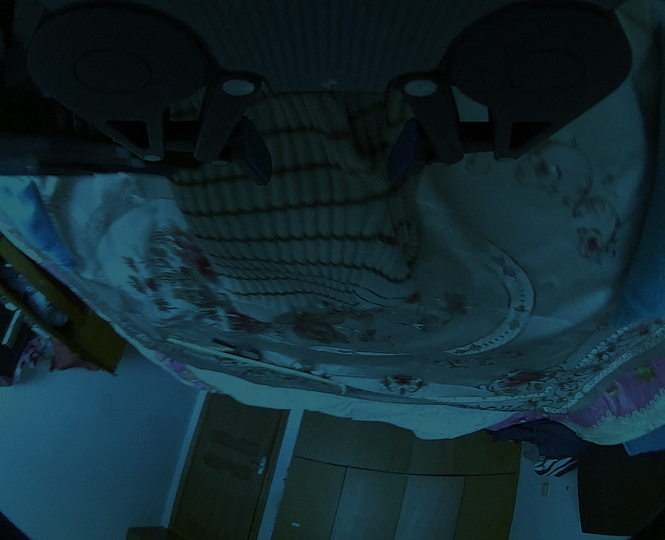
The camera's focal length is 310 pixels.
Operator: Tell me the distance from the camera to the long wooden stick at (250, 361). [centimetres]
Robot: I'd estimate 68.8 centimeters.
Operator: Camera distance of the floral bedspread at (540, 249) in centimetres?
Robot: Its depth is about 23.0 centimeters.
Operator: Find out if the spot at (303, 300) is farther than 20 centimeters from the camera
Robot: yes
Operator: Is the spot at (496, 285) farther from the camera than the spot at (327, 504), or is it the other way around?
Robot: It would be the spot at (327, 504).
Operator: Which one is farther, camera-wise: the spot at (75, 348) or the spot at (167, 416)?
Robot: The spot at (167, 416) sits farther back.
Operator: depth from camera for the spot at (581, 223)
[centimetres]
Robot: Roughly 19.3 centimeters from the viewpoint.
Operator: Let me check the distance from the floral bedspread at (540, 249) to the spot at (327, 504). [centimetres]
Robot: Best guess: 221.2 centimeters.
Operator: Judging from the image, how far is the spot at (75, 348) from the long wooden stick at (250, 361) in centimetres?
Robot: Roughly 113.6 centimeters in a straight line.
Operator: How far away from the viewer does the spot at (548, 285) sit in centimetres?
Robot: Its depth is about 26.0 centimeters.
